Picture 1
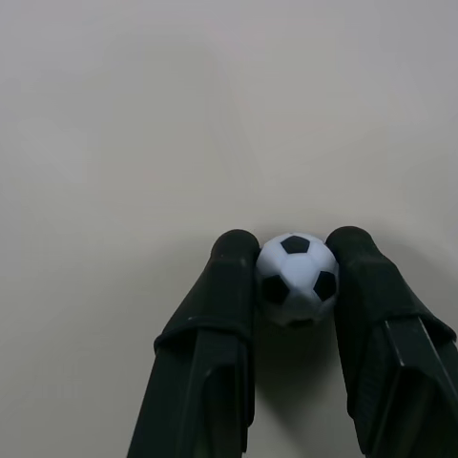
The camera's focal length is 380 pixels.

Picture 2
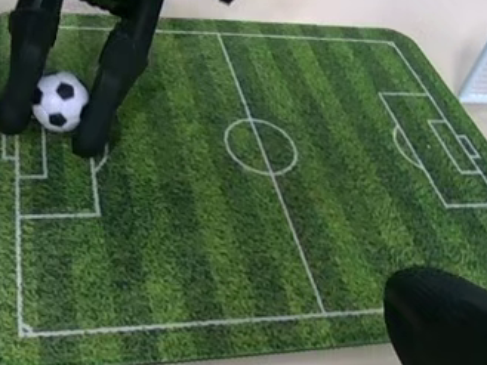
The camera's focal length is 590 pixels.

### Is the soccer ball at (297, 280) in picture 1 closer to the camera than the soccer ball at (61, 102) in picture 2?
Yep

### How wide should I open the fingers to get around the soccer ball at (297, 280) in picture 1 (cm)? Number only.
1.7

